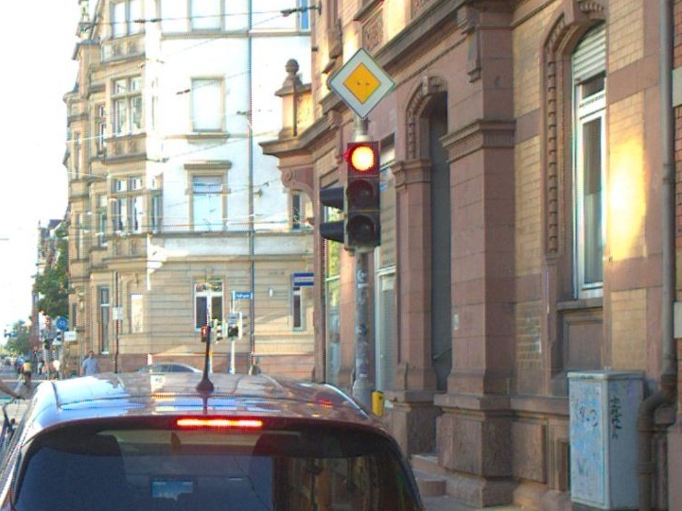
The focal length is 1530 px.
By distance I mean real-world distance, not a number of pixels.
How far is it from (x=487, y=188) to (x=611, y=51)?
255cm

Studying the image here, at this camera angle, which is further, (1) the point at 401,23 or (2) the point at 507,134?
(1) the point at 401,23

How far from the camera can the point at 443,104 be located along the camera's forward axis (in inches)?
698

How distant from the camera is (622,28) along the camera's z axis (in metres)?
12.6

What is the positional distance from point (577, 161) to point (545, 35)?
3.81 feet

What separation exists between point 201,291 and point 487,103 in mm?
54165

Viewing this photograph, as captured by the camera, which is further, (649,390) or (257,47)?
(257,47)

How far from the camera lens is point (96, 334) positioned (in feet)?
226

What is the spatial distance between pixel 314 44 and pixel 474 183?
979cm

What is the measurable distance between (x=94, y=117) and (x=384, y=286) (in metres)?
51.1

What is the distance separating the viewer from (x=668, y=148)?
1165 cm

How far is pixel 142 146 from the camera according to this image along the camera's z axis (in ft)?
204

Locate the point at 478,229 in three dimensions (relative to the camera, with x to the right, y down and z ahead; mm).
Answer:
(1310, -225, 15219)

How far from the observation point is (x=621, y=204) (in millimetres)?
12574

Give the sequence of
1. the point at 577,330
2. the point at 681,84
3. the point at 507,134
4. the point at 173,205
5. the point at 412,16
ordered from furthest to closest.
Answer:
1. the point at 173,205
2. the point at 412,16
3. the point at 507,134
4. the point at 577,330
5. the point at 681,84

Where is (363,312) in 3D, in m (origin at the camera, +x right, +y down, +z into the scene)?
(0.28, 0.71, 20.18)

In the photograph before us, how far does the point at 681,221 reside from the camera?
1155 cm

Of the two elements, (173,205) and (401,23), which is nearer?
(401,23)

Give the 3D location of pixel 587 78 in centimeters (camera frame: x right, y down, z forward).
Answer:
(215, -148, 1406)

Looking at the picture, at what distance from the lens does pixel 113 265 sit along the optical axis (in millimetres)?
63102

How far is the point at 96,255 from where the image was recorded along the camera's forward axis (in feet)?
227

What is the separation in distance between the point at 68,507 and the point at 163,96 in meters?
59.5

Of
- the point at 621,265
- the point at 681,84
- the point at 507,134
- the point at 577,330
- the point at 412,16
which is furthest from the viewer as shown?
the point at 412,16
